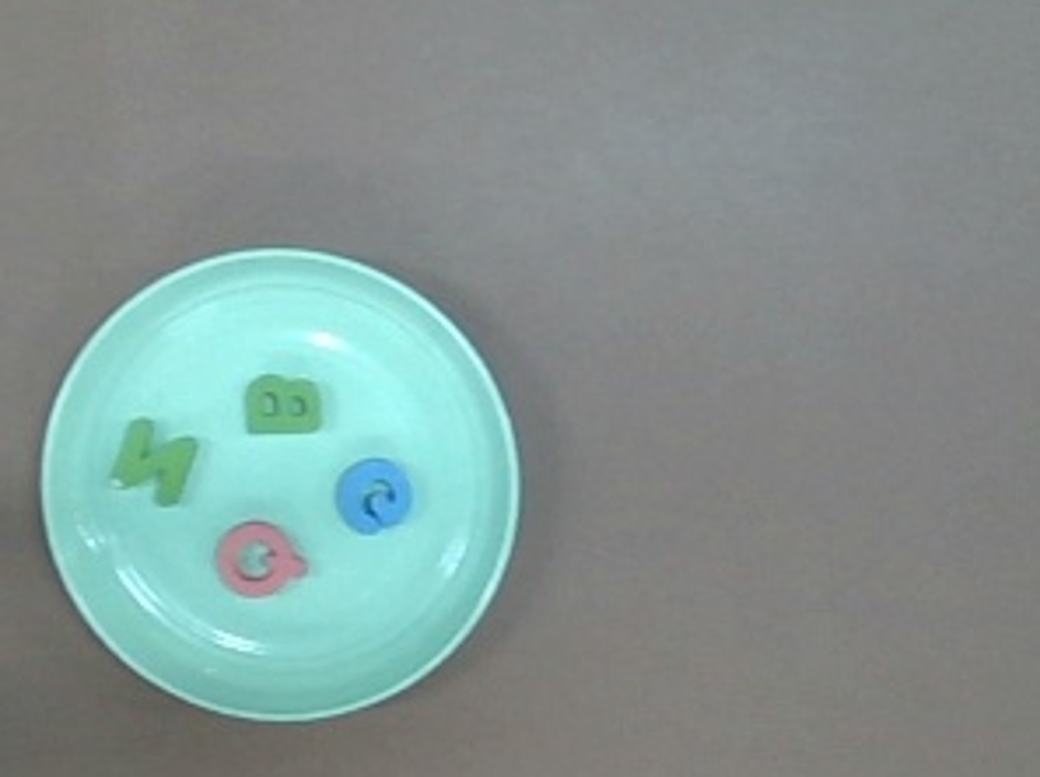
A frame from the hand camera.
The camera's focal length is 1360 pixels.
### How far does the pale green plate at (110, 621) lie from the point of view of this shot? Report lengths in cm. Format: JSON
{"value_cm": 57.7}

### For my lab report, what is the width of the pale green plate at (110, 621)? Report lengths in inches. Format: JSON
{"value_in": 7.9}

